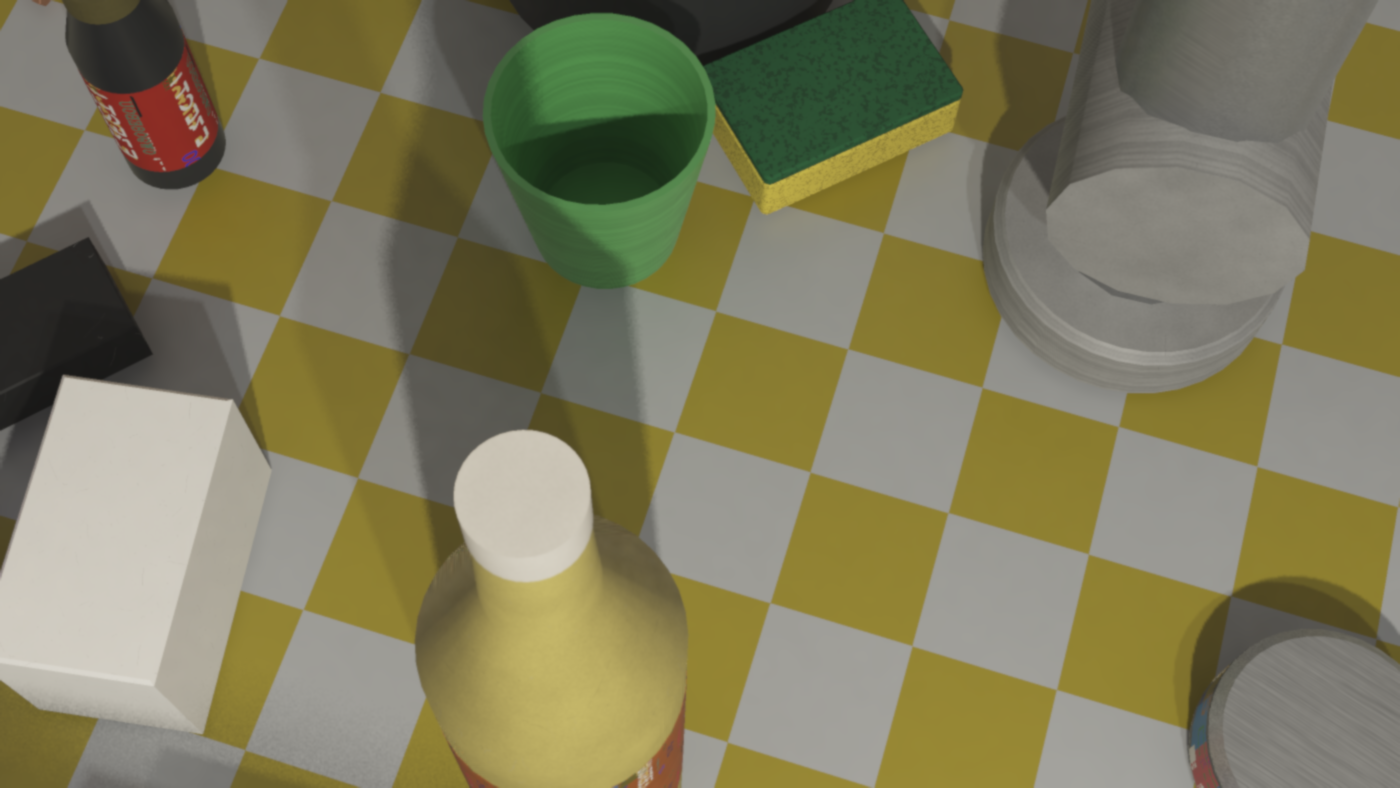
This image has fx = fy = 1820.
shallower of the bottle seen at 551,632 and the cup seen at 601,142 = bottle
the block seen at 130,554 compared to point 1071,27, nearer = block seen at 130,554
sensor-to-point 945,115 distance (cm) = 77.1
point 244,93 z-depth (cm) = 79.1
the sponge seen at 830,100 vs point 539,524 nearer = point 539,524
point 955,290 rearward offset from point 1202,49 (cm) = 18.5
